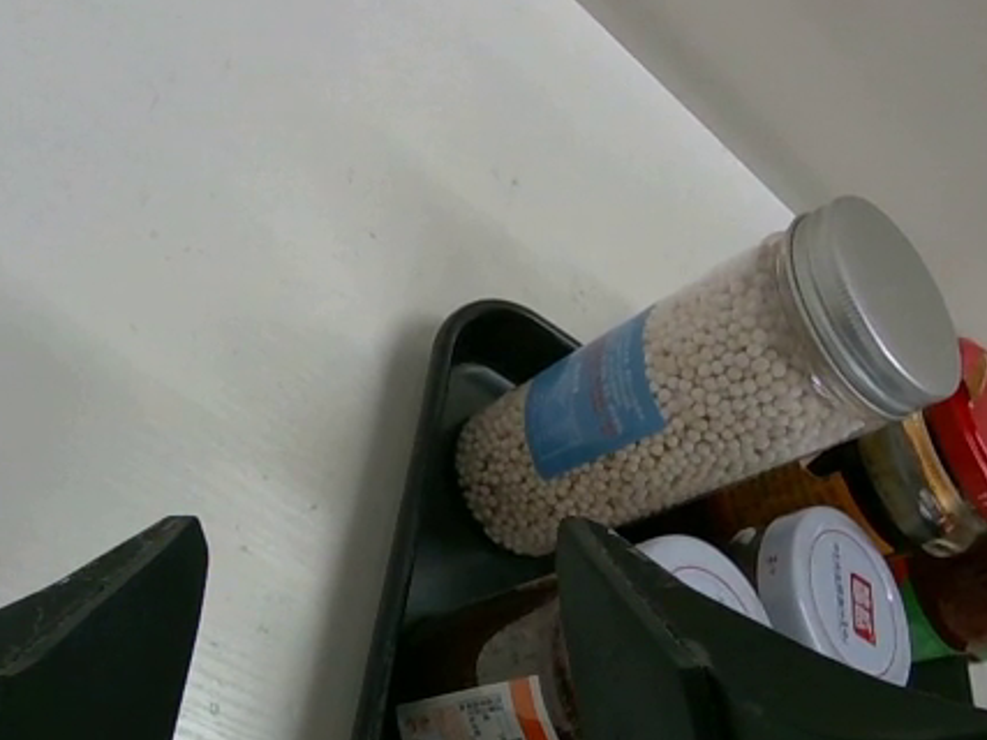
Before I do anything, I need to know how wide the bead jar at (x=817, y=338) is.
roughly 5.5 cm

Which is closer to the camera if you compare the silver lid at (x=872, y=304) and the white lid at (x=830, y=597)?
the silver lid

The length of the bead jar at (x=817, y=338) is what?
roughly 15.4 cm

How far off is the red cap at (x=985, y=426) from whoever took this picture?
roughly 26.9 cm

